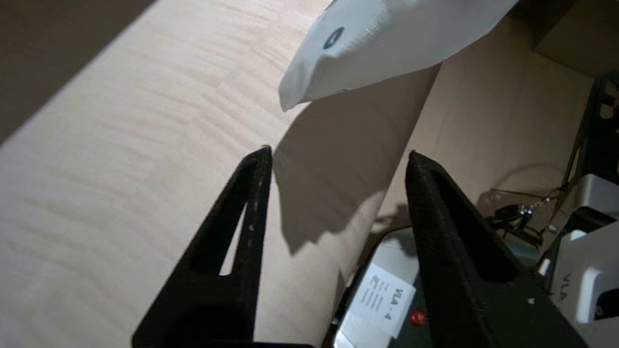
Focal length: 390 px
The spot at (x=337, y=224) is at a depth of 23.0 cm.
The camera sees the spot at (x=96, y=56) at a depth of 25.5 cm.
From the spot at (x=16, y=141) to the spot at (x=337, y=224) it is 19.2 cm.
